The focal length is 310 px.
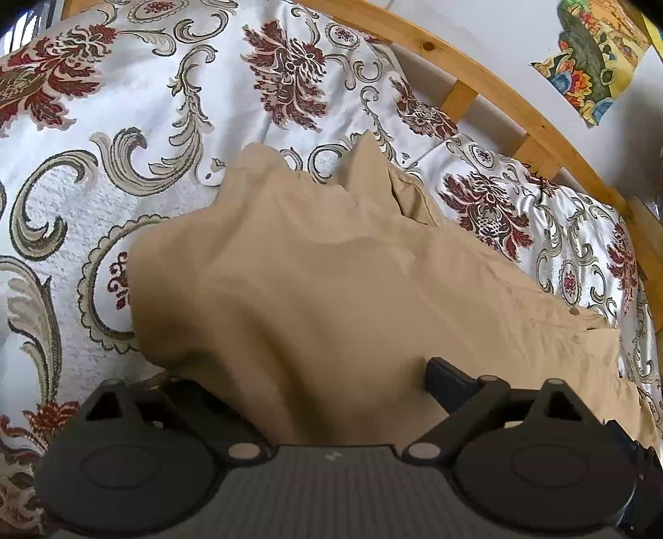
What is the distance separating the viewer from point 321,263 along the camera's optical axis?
16.2 centimetres

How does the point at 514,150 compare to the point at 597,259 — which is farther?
the point at 514,150

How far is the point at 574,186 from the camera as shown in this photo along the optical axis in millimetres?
540

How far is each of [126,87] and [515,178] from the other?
0.619m

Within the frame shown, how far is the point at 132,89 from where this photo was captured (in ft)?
0.521

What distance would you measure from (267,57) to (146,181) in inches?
7.77

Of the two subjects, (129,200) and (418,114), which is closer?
(129,200)

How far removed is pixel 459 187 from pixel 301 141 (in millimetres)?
225

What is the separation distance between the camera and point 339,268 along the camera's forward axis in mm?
165

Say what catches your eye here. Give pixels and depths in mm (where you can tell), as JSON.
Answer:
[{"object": "floral bedspread", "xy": [124, 124], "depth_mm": 152}, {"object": "large tan garment", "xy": [331, 290]}]

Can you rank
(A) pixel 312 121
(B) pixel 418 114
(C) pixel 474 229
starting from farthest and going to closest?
(B) pixel 418 114
(C) pixel 474 229
(A) pixel 312 121

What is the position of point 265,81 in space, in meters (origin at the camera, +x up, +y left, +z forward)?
(0.197, 0.068, 0.244)

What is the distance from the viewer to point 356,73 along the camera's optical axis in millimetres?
383

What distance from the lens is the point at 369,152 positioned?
10.65 inches

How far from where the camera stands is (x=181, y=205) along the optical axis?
0.177 m

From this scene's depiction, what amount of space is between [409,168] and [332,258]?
25.2 cm

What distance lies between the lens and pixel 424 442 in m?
0.062

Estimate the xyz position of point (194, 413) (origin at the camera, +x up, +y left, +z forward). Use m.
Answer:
(-0.035, 0.038, 0.072)
